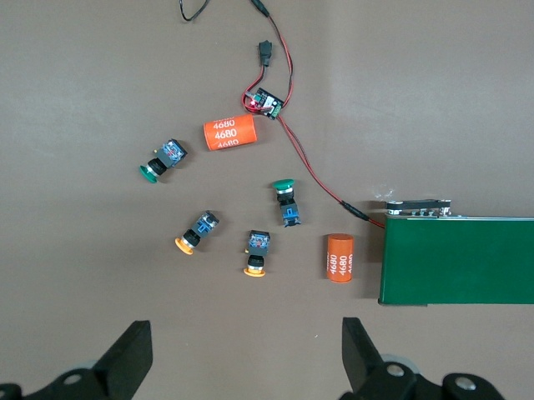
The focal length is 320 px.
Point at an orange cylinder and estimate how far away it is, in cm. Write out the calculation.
Location: (236, 131)
Opposite edges: (205, 137), (255, 127)
Size in the image = √((255 − 205)² + (137 − 127)²) = 51 px
Actual size ≈ 8.1 cm
Distance = focal length × actual size / size in the image = 320 × 8.1 / 51 = 50.8 cm
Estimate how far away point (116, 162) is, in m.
0.567
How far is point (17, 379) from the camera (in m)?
0.628
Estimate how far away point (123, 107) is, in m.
0.552
